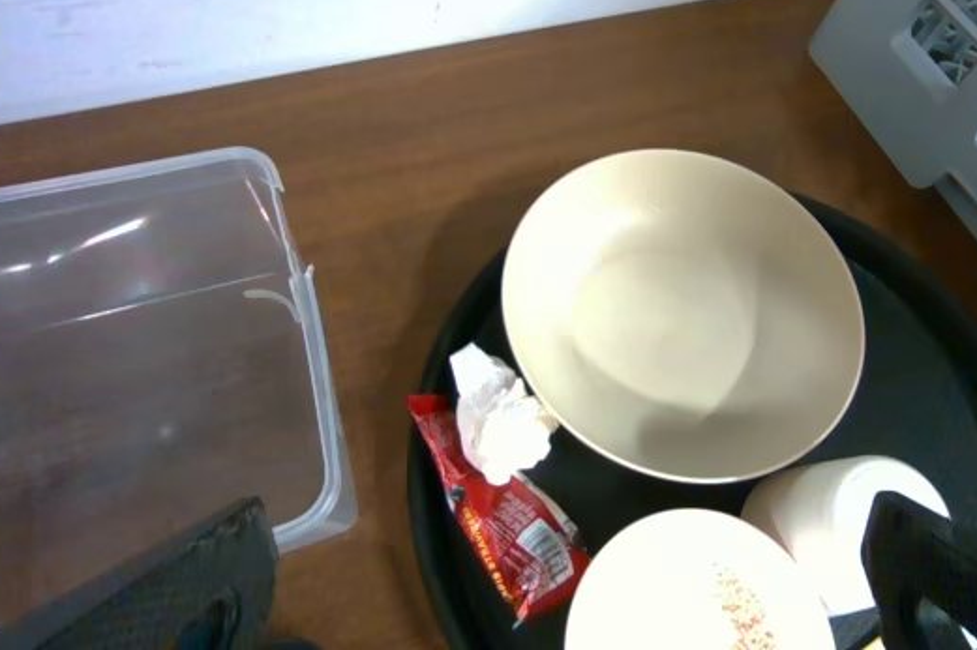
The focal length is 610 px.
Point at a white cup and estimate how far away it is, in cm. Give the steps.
Position in the image: (807, 506)
Edges: (798, 561), (905, 465)
Size in pixels = √((905 − 798)² + (561 − 465)²) = 144 px
Physical size ≈ 6.5 cm
Distance = focal length × physical size ÷ size in pixels = 610 × 6.5 ÷ 144 = 27.5 cm
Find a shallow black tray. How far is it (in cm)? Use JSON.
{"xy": [940, 414], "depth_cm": 37.6}
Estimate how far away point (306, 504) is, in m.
0.31
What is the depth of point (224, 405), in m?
0.33
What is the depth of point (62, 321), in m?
0.34
